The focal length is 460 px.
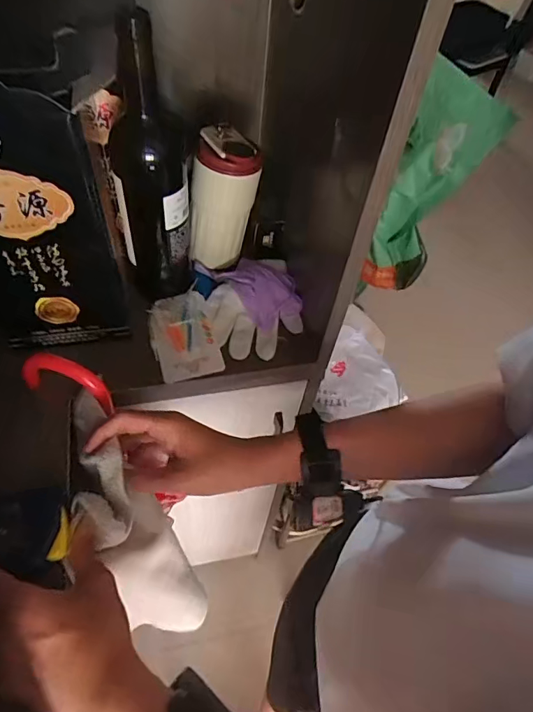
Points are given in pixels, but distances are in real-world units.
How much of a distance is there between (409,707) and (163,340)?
0.387 m

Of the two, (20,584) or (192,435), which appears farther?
(192,435)

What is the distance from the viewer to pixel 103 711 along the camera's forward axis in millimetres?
298

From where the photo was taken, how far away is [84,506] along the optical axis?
0.396 m

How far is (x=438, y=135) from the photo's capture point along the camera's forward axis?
33.0cm

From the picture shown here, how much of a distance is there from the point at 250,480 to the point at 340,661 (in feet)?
0.529

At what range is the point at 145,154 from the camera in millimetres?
413

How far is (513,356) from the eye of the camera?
389 mm

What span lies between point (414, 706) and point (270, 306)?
0.381m

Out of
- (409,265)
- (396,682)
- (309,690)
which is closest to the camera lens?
(396,682)

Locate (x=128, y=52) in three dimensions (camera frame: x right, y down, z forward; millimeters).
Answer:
(-116, -253, 370)

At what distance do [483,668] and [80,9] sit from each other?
2.054 ft

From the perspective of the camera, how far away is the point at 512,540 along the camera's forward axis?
0.302 metres

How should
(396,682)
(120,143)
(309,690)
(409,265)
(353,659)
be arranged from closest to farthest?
(396,682) < (353,659) < (409,265) < (120,143) < (309,690)

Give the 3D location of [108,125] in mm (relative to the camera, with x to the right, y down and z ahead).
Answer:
(-159, -233, 449)

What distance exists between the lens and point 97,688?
0.302m

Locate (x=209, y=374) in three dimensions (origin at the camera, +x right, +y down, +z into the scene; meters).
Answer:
(-0.064, 0.020, 0.510)

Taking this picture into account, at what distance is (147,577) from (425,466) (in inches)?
11.14

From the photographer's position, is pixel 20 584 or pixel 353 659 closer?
pixel 20 584

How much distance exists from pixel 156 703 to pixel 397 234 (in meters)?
0.397

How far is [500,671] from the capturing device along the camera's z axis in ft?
0.878

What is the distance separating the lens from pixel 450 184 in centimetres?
34.2

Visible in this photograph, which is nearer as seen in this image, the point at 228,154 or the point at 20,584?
the point at 20,584
